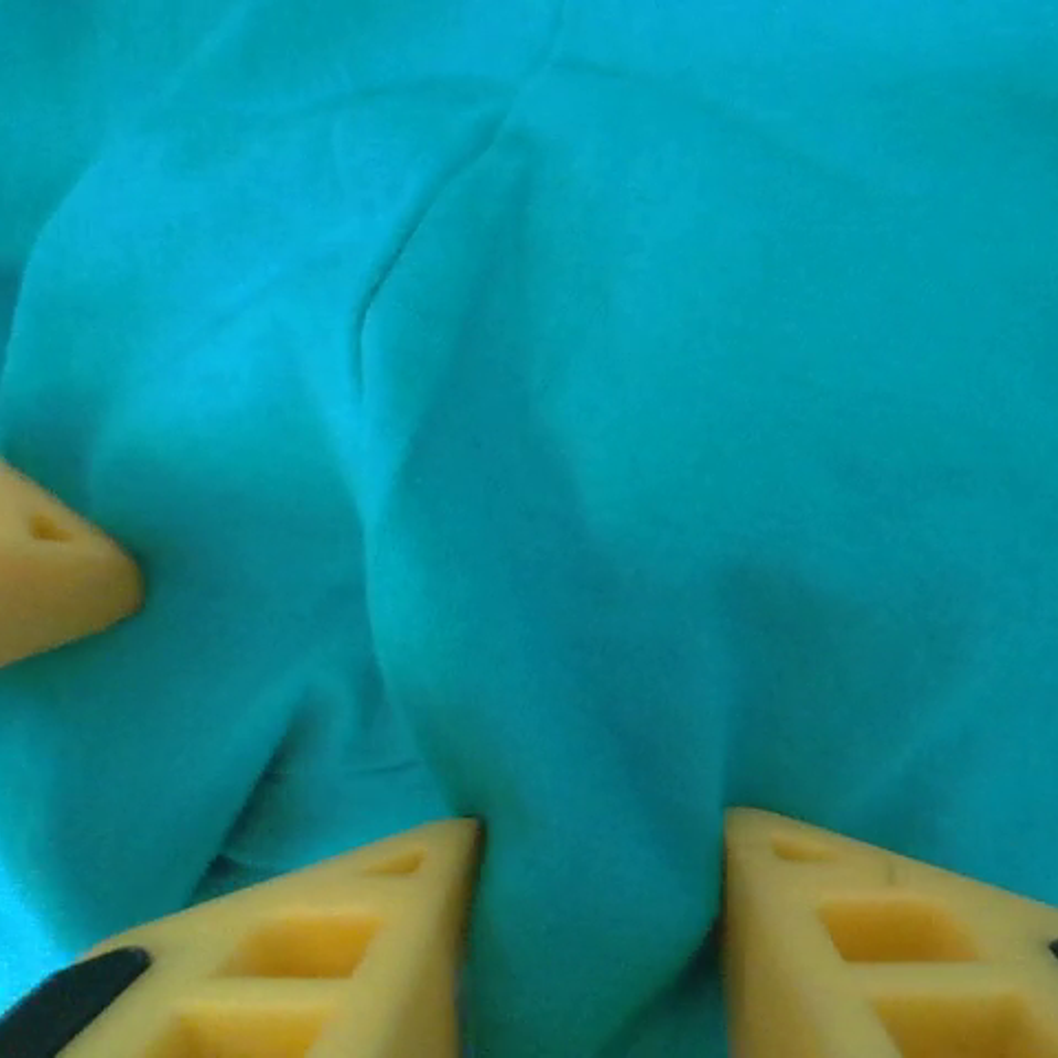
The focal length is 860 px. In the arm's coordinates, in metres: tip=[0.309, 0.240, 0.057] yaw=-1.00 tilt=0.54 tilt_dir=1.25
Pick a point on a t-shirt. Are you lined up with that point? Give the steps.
T-shirt: pixel (587, 662)
Going straight down, the gripper lands at: (599, 855)
Gap right in the image ≈ -0.004 m
Gap up in the image ≈ 0.020 m
Image right, in the arm's axes = (cos(yaw), sin(yaw)) = (cos(-1.00), sin(-1.00)) = (0.540, -0.841)
Image up, in the arm's axes = (-sin(yaw), cos(yaw)) = (0.841, 0.540)
Move = gap right × image right + gap up × image up = -0.004 × (0.540, -0.841) + 0.020 × (0.841, 0.540) = (0.015, 0.014) m
New position = tip + move = (0.309, 0.240) + (0.015, 0.014) = (0.324, 0.254) m
Length of the move = √(0.015² + 0.014²) = 0.021 m
Lined up (within 0.02 m)? 0.021 ≥ 0.02, so no
